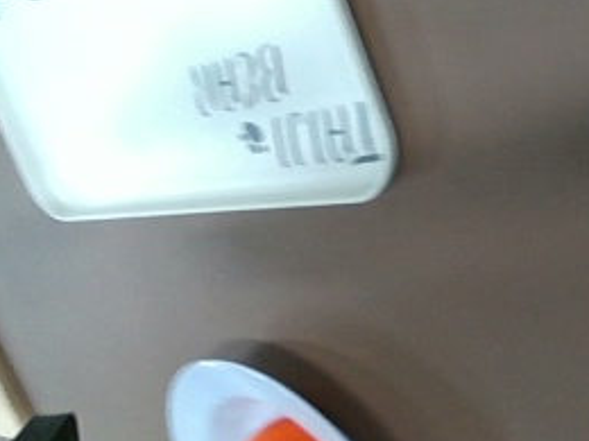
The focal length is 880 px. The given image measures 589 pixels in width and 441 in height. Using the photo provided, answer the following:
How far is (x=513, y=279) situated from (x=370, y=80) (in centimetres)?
11.3

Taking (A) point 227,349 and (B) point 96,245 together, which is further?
(B) point 96,245

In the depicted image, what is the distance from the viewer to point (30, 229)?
769 millimetres

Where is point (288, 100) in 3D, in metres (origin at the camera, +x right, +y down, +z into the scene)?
(-0.003, -0.062, 0.450)

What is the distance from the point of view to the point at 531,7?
32.8 cm

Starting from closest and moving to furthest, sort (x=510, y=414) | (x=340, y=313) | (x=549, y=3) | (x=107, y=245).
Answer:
(x=549, y=3) → (x=510, y=414) → (x=340, y=313) → (x=107, y=245)

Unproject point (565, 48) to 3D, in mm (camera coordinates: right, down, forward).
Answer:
(104, -66, 326)

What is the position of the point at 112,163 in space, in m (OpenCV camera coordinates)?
(-0.122, -0.040, 0.608)

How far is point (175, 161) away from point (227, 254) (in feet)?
0.22

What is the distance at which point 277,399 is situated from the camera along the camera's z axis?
1.774 feet

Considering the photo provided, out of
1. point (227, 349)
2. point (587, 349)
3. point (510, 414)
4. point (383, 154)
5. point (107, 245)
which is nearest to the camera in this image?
point (587, 349)

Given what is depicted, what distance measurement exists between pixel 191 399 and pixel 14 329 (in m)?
0.36

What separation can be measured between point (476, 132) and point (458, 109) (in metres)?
0.01

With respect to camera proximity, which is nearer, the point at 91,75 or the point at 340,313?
the point at 340,313

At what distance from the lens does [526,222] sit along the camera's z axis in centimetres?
38.0

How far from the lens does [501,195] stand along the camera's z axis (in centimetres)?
38.4

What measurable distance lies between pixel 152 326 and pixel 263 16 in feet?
1.06

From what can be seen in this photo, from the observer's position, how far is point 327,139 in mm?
443

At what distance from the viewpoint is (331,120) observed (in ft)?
1.42

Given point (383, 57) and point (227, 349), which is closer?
point (383, 57)

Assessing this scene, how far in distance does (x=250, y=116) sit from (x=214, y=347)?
0.21 m

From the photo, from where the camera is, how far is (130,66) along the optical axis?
0.54 metres

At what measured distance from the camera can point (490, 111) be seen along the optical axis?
0.37 meters
